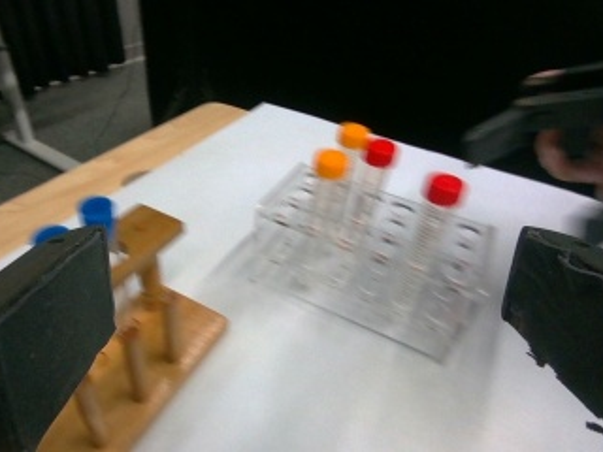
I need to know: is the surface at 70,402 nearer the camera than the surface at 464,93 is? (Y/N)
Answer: Y
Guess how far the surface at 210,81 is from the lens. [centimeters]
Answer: About 148.2 centimeters from the camera.
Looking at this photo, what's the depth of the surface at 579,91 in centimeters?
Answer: That's 26.1 centimeters.
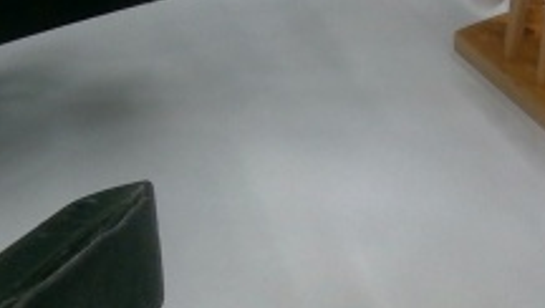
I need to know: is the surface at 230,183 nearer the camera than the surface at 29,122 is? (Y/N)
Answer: Y
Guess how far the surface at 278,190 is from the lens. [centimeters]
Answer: About 29.7 centimeters from the camera.
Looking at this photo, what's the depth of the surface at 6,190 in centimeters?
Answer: That's 33.9 centimeters.
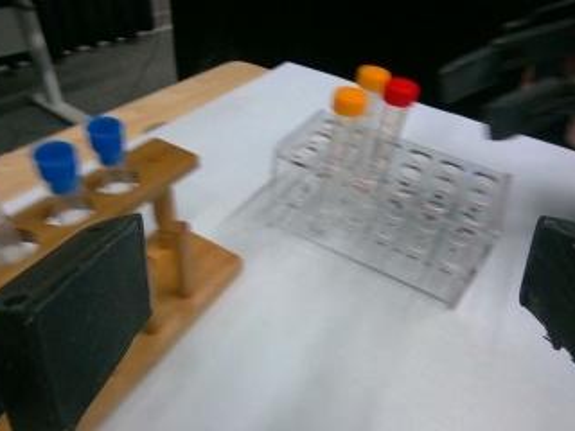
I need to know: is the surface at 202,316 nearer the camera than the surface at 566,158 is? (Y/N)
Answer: Y
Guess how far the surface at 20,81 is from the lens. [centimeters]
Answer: About 175.8 centimeters from the camera.
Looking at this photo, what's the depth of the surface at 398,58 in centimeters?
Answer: That's 104.2 centimeters.
